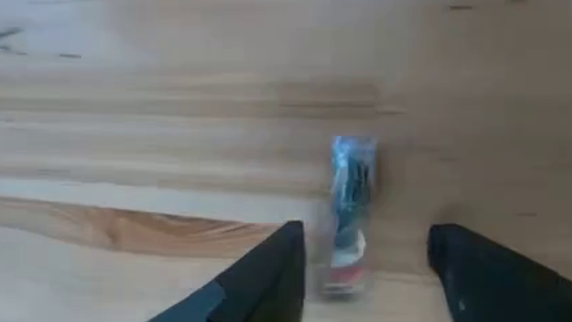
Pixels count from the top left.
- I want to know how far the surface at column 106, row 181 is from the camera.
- 107 millimeters
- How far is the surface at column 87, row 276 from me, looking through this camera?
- 121 millimeters
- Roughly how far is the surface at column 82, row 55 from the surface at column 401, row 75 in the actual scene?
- 67 millimeters
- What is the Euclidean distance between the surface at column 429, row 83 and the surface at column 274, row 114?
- 30 millimeters
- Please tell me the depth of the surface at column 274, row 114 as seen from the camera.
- 88 millimeters
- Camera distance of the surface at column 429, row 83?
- 77 millimeters
